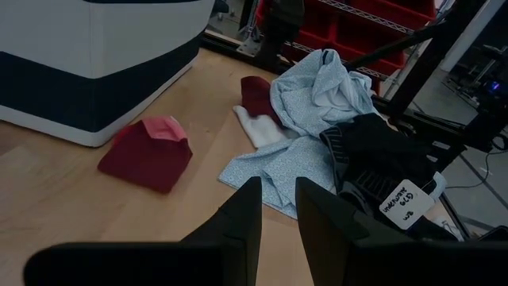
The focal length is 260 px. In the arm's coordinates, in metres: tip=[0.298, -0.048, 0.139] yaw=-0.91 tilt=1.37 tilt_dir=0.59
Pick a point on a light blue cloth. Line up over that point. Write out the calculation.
Light blue cloth: at (320, 95)
Going straight down, the gripper lands: below the picture
Error right in the picture: about 0.122 m
Error up in the picture: about 0.337 m
Picture right, in the arm's axes = (cos(yaw), sin(yaw)) = (cos(-0.91), sin(-0.91)) = (0.614, -0.790)
Picture up, in the arm's axes = (-sin(yaw), cos(yaw)) = (0.790, 0.614)
Move = error right * picture right + error up * picture up = 0.122 * (0.614, -0.790) + 0.337 * (0.790, 0.614) = (0.341, 0.111) m
Goal = tip + move = (0.298, -0.048) + (0.341, 0.111) = (0.639, 0.063) m
Length of the move = sqrt(0.341^2 + 0.111^2) = 0.359 m
Lined up before the move (within 0.02 m)? 0.359 >= 0.02, so no
